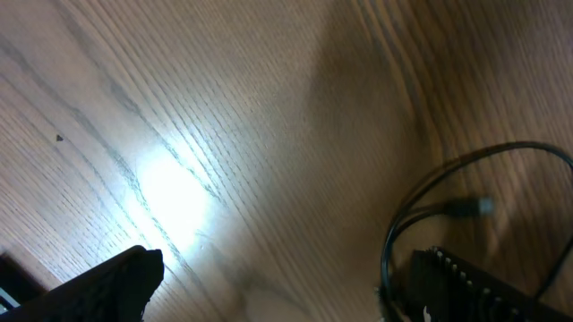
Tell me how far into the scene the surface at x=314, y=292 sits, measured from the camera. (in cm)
Close to 29.7 cm.
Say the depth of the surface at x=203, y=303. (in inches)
Roughly 11.6 in from the viewpoint.
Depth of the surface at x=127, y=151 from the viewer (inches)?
10.0 in, roughly.
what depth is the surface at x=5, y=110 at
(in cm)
About 24.1 cm from the camera.
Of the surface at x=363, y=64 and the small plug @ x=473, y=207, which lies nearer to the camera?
The surface at x=363, y=64 is closest.
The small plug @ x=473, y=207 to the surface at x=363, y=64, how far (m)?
approx 0.175 m
